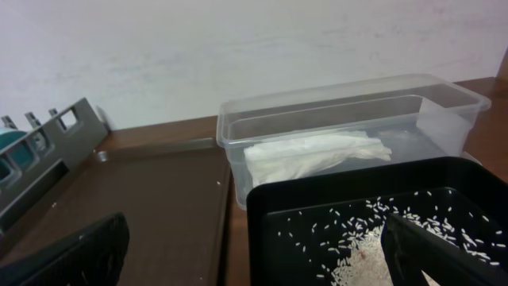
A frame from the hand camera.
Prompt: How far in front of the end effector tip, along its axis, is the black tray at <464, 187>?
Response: About 7.3 inches along the axis.

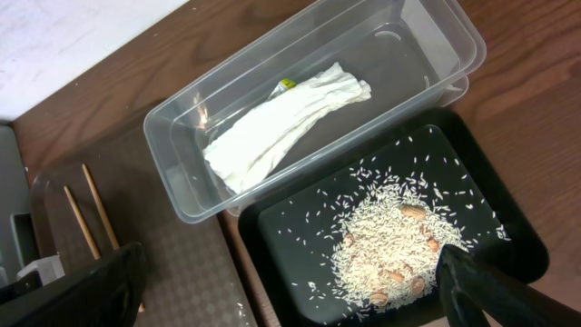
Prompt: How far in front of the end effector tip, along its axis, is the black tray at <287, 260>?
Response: About 8.3 inches along the axis.

